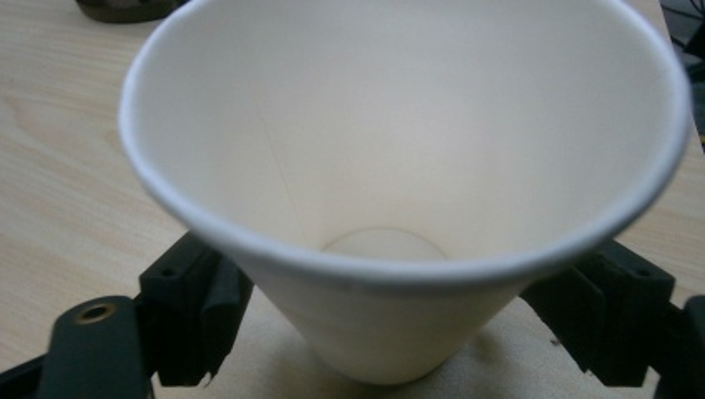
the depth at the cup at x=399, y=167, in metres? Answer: approximately 0.105 m
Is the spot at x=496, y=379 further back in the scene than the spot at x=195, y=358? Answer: yes
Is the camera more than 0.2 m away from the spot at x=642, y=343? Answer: no
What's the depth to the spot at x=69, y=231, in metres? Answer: approximately 0.148 m
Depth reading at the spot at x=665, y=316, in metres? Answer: approximately 0.061 m
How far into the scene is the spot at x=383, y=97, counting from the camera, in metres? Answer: approximately 0.090 m
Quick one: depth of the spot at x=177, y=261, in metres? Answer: approximately 0.067 m
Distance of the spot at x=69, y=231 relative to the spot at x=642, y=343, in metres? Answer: approximately 0.188 m
